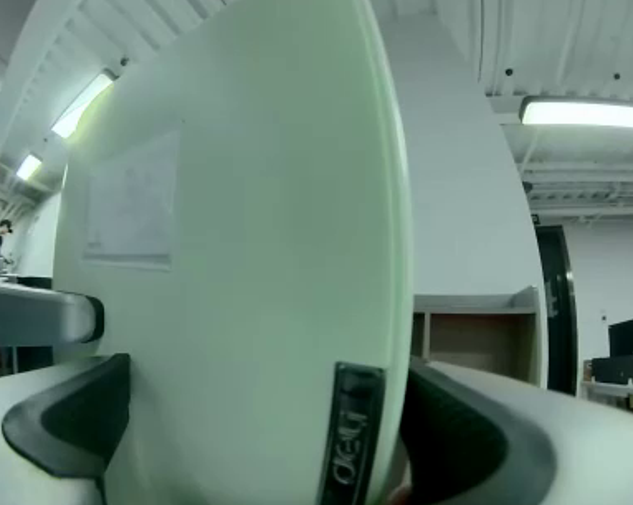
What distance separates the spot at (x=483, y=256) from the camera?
It's about 26.8 inches away.
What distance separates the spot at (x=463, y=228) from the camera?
It's about 28.5 inches away.
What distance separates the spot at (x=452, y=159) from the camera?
It's about 32.0 inches away.
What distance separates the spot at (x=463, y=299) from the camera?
It's about 25.7 inches away.
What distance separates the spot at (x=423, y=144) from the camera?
It's about 34.2 inches away.
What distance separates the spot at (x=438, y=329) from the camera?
It's about 25.3 inches away.
